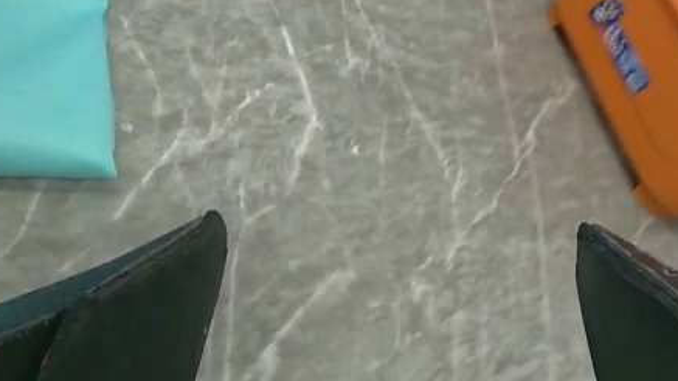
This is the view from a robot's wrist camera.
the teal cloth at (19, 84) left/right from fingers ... Left: 233 millimetres
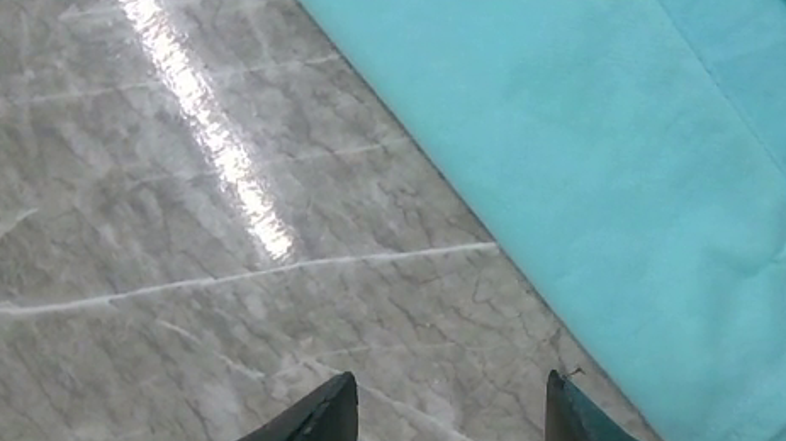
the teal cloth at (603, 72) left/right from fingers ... Right: 51 millimetres
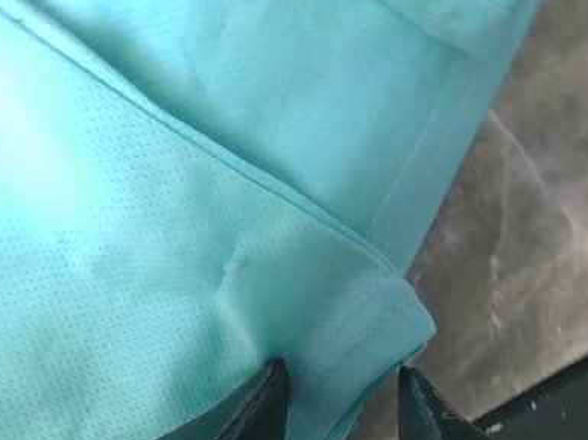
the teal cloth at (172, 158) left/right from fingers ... Left: 35 millimetres
